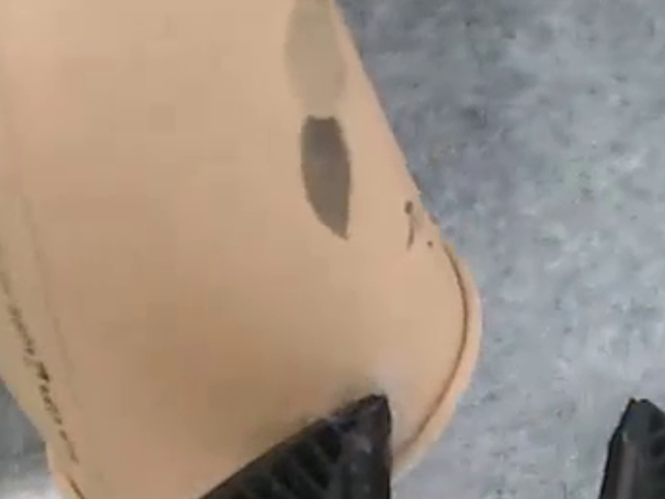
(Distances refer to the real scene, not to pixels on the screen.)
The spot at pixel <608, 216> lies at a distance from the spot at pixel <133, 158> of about 15 centimetres.
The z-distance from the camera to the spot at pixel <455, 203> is 20 centimetres.
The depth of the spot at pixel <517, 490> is 24 centimetres.
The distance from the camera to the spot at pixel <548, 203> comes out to 22 centimetres.
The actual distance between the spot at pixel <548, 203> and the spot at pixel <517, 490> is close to 8 centimetres.
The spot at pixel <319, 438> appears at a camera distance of 12 centimetres.
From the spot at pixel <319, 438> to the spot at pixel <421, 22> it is 10 centimetres.
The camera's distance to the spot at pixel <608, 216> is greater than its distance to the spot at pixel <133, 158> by 11 centimetres.
